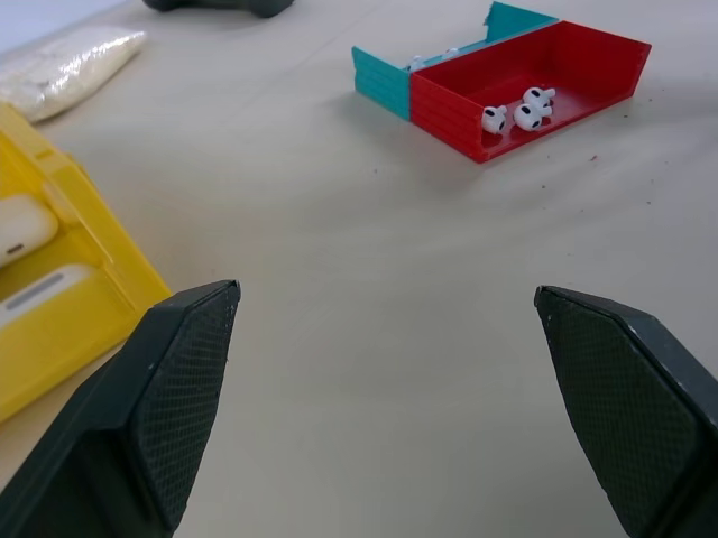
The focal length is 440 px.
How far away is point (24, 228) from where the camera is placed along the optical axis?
24.7cm

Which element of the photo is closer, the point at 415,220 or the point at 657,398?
the point at 657,398

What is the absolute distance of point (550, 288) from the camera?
0.330ft

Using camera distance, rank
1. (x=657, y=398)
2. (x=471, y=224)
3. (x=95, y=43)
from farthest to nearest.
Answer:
(x=95, y=43) > (x=471, y=224) > (x=657, y=398)

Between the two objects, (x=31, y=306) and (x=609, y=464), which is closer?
(x=609, y=464)

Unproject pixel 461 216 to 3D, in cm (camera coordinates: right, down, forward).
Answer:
(5.7, -3.1, 24.5)

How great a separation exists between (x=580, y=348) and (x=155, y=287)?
6.31 inches

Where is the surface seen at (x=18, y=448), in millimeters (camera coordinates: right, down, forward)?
(-131, 68, 170)

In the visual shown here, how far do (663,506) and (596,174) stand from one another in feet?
0.770

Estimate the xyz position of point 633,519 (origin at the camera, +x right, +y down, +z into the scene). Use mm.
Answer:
(42, 38, 67)

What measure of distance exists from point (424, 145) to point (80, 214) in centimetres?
21.0

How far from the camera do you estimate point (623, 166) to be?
0.258 metres

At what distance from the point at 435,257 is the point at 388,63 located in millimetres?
183

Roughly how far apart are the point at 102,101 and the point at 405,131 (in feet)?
1.064

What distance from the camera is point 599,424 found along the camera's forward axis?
76 millimetres

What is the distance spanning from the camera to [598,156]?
0.878 ft

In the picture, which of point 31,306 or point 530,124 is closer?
point 31,306

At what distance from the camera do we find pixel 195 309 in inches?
2.98

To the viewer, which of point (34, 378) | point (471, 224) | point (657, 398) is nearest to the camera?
point (657, 398)

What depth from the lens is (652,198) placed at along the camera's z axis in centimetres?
23.7

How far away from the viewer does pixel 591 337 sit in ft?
0.259

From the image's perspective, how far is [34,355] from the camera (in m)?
0.170
